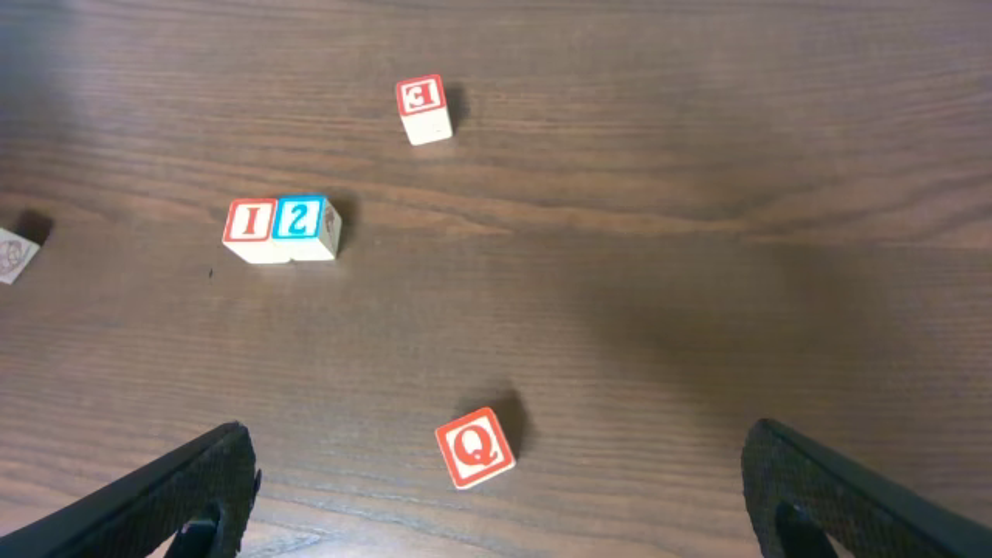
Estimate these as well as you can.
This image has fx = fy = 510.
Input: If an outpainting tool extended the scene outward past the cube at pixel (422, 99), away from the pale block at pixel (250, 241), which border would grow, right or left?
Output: right
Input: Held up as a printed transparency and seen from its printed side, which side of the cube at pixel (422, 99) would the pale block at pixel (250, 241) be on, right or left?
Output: left
